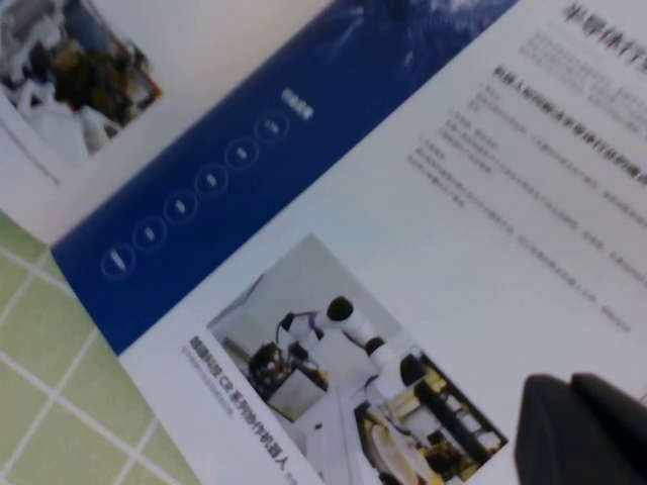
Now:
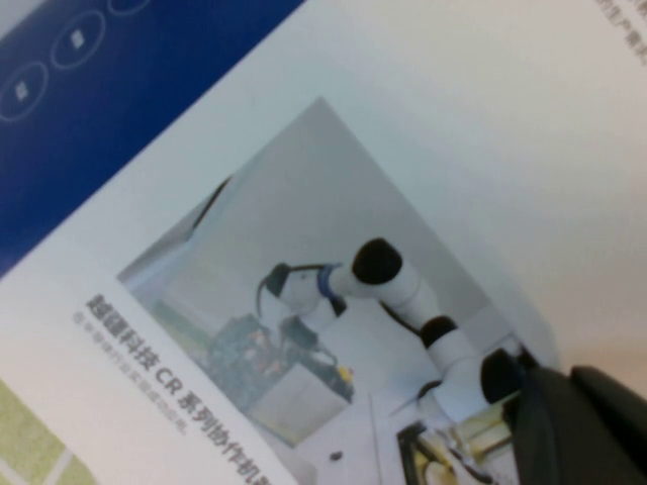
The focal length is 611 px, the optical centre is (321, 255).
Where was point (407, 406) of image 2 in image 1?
[359, 392]
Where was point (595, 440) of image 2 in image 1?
on the gripper
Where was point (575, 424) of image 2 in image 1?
on the gripper
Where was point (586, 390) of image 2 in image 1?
on the gripper
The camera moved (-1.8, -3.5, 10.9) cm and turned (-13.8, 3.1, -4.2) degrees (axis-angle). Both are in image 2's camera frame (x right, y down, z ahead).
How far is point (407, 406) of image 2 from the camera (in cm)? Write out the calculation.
Same point in image 1: (359, 392)
Lens distortion: small
Without the rotation = (359, 392) rotated by (13.8, -3.1, 4.2) degrees = (321, 244)
Parallax in y = 244 - 406 = -162 px
Pixels from centre = 244 - 255 = -11 px
Depth = (focal length * move down - pixels from centre * move ahead) / parallax = (611 * (-3.5) - (-11) * 10.9) / (-162) = (-2138.5 - (-119.9)) / (-162) = -2018.6 / (-162) = 12.5 cm
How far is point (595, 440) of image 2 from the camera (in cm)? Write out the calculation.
Same point in image 1: it moves with the camera, so can't triangulate
Depth by eye ≈ 9.0 cm
